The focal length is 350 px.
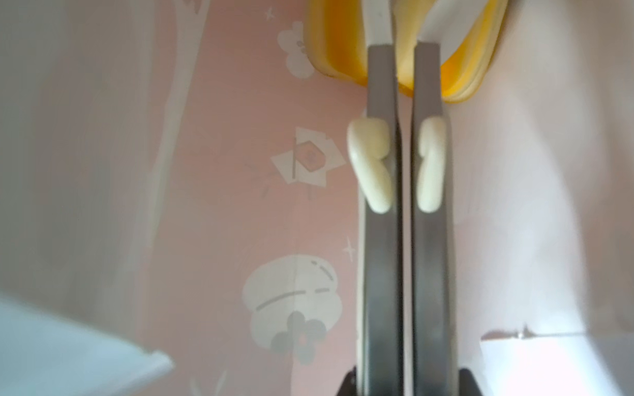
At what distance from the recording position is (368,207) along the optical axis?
86mm

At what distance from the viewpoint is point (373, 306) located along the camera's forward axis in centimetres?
8.2

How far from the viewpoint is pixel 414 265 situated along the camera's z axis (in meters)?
0.08

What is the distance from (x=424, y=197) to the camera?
0.273 ft

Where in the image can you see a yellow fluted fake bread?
[467, 63]

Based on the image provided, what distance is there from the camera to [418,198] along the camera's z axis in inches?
3.33
